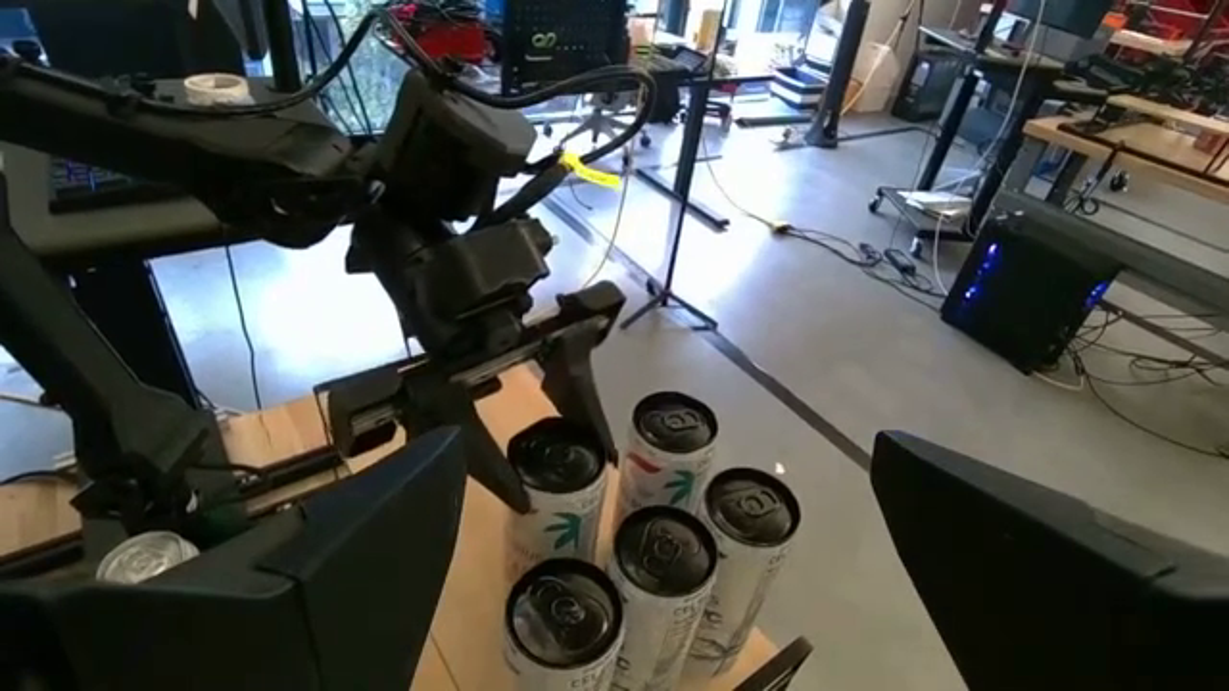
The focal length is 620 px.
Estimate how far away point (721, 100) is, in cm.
505.1
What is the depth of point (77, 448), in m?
0.49
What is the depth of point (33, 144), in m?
0.35
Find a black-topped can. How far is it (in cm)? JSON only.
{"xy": [749, 509], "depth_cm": 34.5}
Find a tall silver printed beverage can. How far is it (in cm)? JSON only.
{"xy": [663, 555], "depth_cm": 31.5}
